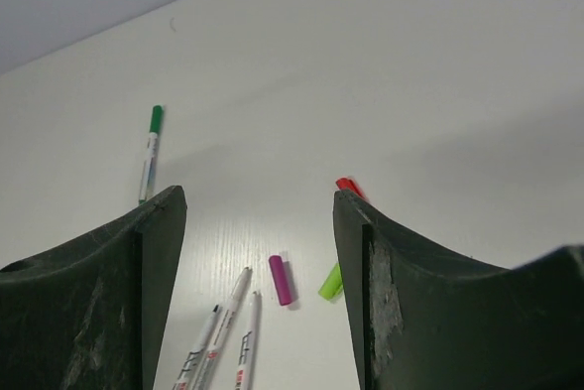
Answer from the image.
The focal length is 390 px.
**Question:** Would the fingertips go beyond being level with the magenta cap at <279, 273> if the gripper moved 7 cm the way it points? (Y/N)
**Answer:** Y

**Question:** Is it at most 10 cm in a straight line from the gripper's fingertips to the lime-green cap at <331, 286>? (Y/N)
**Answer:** N

